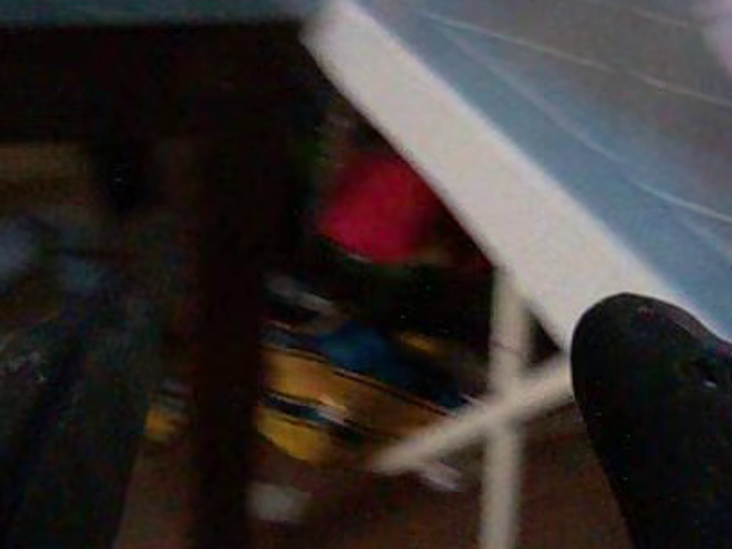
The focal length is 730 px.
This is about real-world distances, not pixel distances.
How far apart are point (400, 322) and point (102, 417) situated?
89.8cm

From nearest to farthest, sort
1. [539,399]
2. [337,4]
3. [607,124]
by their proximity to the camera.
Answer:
[607,124] → [337,4] → [539,399]

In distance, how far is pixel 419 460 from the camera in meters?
0.904

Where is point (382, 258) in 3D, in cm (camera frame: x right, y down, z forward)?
(2.1, -2.1, 98.0)

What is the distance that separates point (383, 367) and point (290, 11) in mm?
594

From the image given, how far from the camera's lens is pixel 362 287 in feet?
3.301

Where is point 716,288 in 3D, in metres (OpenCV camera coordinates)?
(0.093, 0.004, 0.197)

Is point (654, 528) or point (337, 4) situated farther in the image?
point (337, 4)

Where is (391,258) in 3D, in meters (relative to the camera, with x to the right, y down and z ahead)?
(0.033, -0.021, 0.979)

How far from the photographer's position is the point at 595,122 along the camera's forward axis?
0.271m

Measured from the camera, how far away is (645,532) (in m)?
0.084

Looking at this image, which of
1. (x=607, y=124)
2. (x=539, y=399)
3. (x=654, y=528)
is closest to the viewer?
(x=654, y=528)

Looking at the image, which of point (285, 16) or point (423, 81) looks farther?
point (285, 16)

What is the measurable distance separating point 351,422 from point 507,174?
696mm

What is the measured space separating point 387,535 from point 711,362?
0.851 m

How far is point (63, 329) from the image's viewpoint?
0.248 ft

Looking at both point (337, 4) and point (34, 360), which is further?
point (337, 4)

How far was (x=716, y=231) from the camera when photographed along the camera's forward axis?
0.220 meters

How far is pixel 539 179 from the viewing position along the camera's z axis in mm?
236

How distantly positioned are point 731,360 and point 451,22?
29.3 centimetres

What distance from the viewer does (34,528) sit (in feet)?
0.201

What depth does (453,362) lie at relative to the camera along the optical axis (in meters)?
0.941

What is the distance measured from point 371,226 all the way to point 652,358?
872 millimetres
